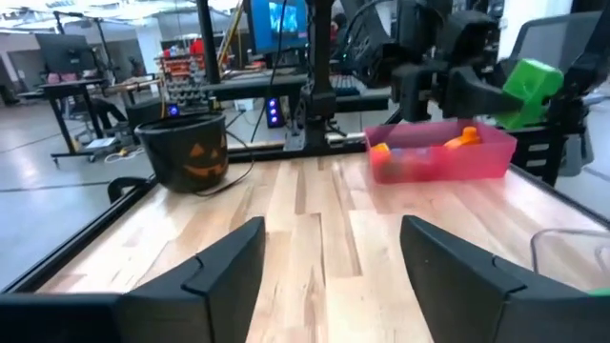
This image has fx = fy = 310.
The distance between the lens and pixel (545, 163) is 75 cm.
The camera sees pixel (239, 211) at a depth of 53 cm.
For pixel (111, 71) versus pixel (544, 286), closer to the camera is pixel (544, 286).
